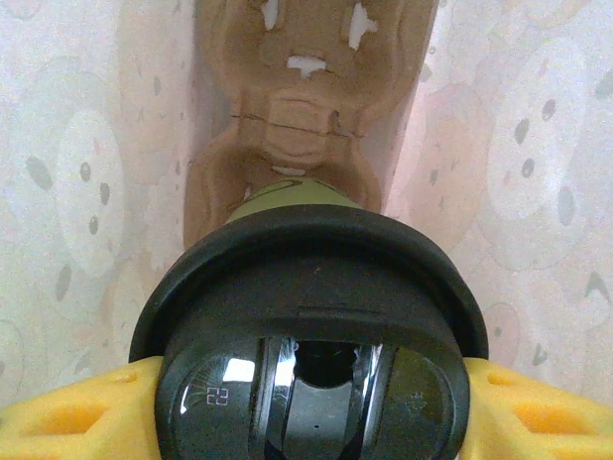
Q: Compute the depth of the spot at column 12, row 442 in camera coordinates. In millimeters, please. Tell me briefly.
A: It's 59 mm away.
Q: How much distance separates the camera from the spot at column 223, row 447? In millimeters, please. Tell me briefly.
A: It's about 79 mm away.
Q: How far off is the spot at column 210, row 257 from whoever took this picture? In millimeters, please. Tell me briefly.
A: The depth is 81 mm.
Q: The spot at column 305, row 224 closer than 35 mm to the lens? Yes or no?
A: No.
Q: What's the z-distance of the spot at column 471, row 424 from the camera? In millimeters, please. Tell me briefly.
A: 80 mm.
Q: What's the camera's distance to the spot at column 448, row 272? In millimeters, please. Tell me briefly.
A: Looks like 85 mm.
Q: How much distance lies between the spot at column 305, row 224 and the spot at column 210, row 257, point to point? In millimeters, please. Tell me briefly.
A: They're about 21 mm apart.
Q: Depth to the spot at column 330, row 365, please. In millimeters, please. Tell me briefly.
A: It's roughly 76 mm from the lens.
